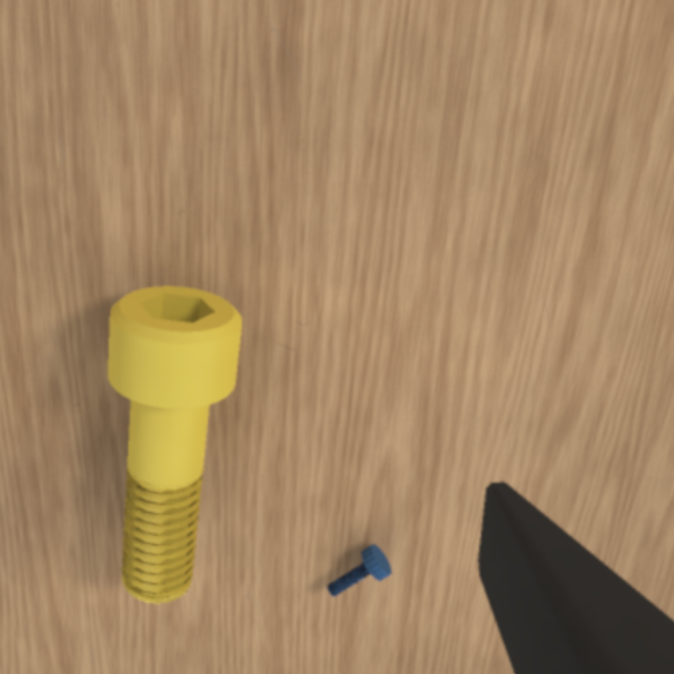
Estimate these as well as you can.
Measured sideways from the fingers, the position of the spot at [130, 125] is two centimetres to the left.
If you compare the bolt at [168, 424] and the bolt at [359, 572], the one nearest the gripper jaws is the bolt at [168, 424].
To aim the arm at the spot at [319, 666], jog it three centimetres to the right and thirteen centimetres down.
In the end effector's own frame, reaching the spot at [192, 218] takes a move of one centimetre to the left, two centimetres up and ten centimetres forward.
Only counting the approach direction, the spot at [319, 666] is forward of the fingertip plane by ten centimetres.
Moving straight along its axis, the tool tip reaches the level of the spot at [130, 125] after ten centimetres.
